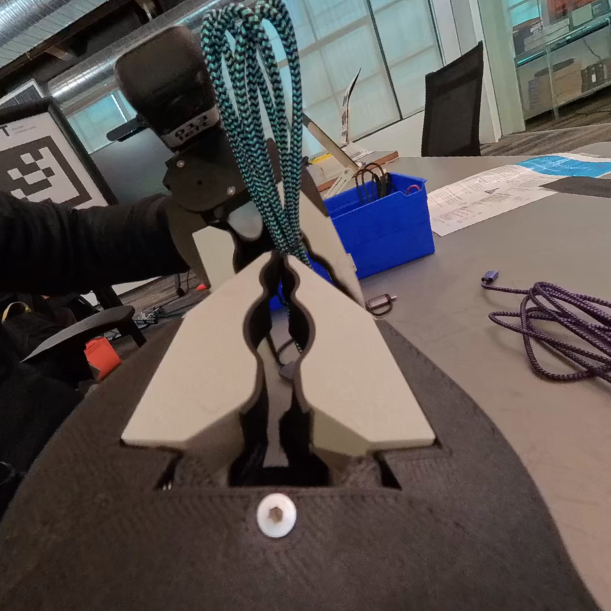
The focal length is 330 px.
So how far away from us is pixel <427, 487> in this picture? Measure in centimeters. 6.0 cm
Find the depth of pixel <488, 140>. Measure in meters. 4.456 m
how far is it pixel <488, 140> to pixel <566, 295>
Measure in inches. 205.2 in
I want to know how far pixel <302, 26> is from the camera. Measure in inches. 164.0 in
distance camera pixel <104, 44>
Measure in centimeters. 377.6 cm
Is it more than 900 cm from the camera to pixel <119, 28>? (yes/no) No
